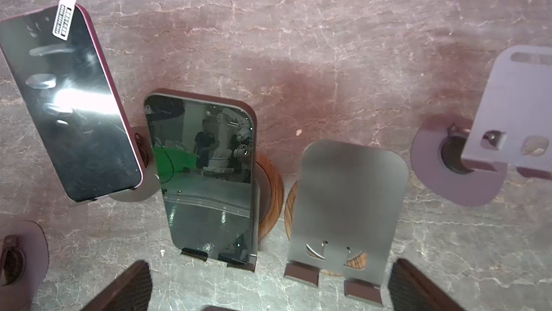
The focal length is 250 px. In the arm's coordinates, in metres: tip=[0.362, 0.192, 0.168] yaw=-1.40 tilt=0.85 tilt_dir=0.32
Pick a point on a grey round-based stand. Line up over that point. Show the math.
Grey round-based stand: pixel (471, 188)
Spot straight below the gripper: (286, 256)
Gap right in the picture ≈ 0.172 m
Gap up in the picture ≈ 0.052 m
Picture right, in the arm's axes = (cos(yaw), sin(yaw)) = (cos(-1.40), sin(-1.40)) = (0.170, -0.985)
Picture up, in the arm's axes = (-sin(yaw), cos(yaw)) = (0.985, 0.170)
Move = gap right × picture right + gap up × picture up = 0.172 × (0.170, -0.985) + 0.052 × (0.985, 0.170) = (0.080, -0.161) m
Goal = tip + move = (0.362, 0.192) + (0.080, -0.161) = (0.442, 0.031) m
Distance to move = √(0.080² + (-0.161)²) = 0.180 m
Lined up before the move (within 0.02 m)? 0.180 ≥ 0.02, so no
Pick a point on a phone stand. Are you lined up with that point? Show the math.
Phone stand: pixel (353, 179)
Spot straight below the gripper: (286, 256)
Gap right in the picture ≈ 0.049 m
Gap up in the picture ≈ 0.046 m
Picture right, in the arm's axes = (cos(yaw), sin(yaw)) = (cos(-1.40), sin(-1.40)) = (0.170, -0.985)
Picture up, in the arm's axes = (-sin(yaw), cos(yaw)) = (0.985, 0.170)
Move = gap right × picture right + gap up × picture up = 0.049 × (0.170, -0.985) + 0.046 × (0.985, 0.170) = (0.054, -0.040) m
Goal = tip + move = (0.362, 0.192) + (0.054, -0.040) = (0.416, 0.152) m
Distance to move = √(0.054² + (-0.040)²) = 0.067 m
Lined up (within 0.02 m)? 0.067 ≥ 0.02, so no
